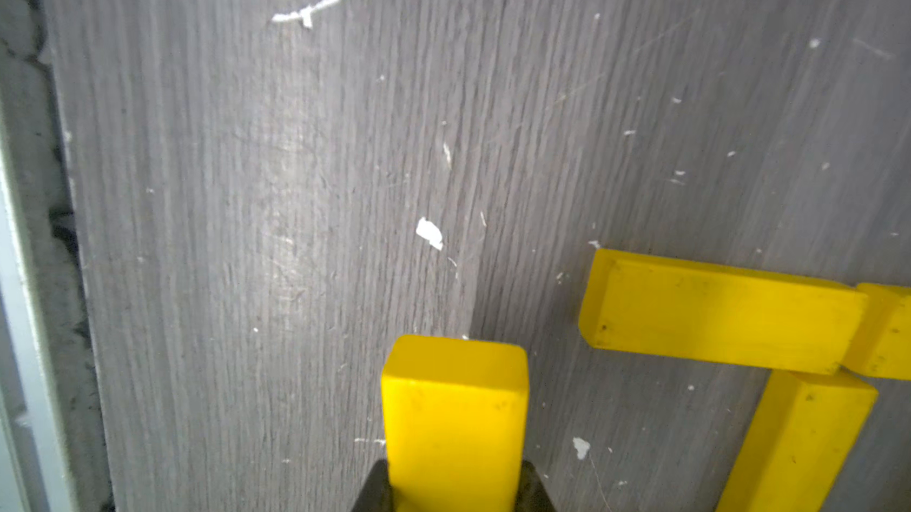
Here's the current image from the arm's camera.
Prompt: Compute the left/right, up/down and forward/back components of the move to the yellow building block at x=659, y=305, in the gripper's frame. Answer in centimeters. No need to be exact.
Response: 6 cm right, 3 cm up, 4 cm forward

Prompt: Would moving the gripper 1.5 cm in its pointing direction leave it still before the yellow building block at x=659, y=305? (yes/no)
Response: yes

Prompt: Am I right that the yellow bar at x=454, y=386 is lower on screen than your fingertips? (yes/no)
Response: no

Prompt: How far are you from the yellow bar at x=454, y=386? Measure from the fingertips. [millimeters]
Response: 42 mm

